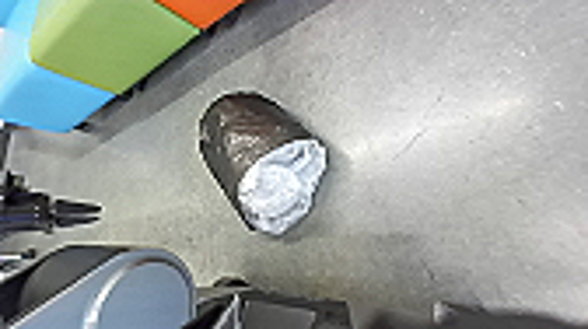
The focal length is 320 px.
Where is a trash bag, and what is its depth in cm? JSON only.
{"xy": [264, 155], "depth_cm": 71.0}
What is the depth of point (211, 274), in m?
1.006
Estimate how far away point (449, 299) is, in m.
0.617
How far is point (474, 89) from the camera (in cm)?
67.7
